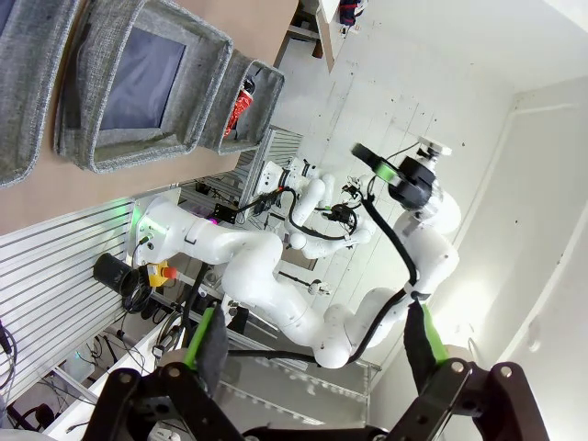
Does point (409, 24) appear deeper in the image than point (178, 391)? yes
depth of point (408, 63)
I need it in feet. 9.9
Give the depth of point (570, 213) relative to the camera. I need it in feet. 5.4
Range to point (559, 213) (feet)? 5.8
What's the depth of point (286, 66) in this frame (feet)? 10.6
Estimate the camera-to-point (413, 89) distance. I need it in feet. 10.0
